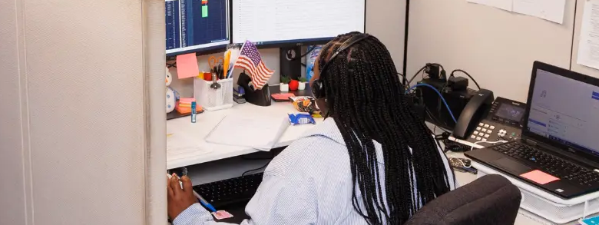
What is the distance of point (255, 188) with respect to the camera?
2490 millimetres

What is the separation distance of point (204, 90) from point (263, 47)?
0.23 meters

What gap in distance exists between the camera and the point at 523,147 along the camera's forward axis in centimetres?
248

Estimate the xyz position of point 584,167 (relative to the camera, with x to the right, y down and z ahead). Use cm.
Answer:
(64, 12, 233)

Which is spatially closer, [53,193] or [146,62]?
[146,62]

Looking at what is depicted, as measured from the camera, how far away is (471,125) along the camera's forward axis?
267 centimetres

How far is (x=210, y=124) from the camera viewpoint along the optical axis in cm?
263

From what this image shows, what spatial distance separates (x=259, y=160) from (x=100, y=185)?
703 mm

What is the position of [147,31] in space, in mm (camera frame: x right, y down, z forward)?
(-285, -151, 1808)

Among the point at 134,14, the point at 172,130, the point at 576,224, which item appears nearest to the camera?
the point at 134,14

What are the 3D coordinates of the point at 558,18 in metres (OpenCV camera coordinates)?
(0.64, -0.24, 2.55)

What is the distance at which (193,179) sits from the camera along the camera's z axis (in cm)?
256

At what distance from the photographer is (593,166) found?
2.33 metres

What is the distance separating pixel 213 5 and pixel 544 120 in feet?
3.04

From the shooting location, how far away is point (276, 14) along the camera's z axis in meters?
2.85

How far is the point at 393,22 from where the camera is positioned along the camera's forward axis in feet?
9.91

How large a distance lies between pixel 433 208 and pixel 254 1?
123 centimetres

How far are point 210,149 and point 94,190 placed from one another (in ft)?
1.37

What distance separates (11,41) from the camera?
2.31m

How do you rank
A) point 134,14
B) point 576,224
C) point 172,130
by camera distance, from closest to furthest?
point 134,14 → point 576,224 → point 172,130

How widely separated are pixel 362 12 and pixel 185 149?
797 mm

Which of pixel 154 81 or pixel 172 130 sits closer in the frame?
pixel 154 81
